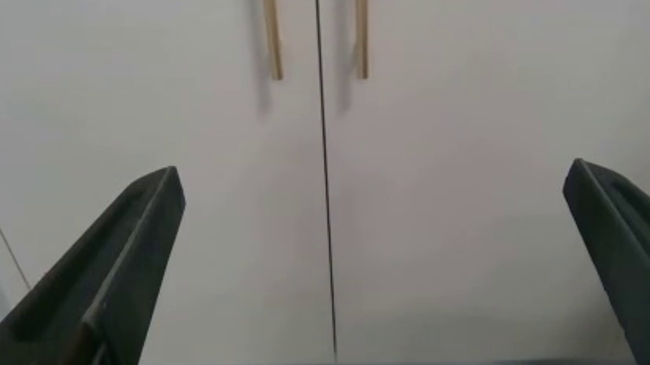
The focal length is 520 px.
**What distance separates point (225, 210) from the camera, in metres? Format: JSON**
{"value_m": 0.60}

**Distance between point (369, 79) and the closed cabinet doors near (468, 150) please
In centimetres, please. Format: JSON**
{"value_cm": 14}

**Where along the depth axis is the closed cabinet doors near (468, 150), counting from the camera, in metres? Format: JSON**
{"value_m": 0.55}

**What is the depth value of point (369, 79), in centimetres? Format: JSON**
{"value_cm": 51}

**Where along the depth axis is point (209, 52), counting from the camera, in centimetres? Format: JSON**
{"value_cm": 50}

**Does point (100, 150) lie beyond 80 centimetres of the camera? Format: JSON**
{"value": false}

